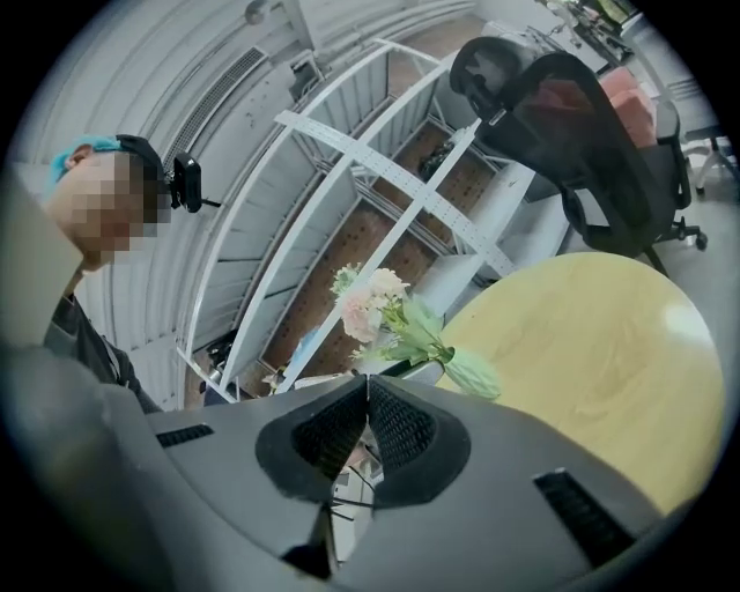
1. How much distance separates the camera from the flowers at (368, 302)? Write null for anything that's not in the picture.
22.8 centimetres
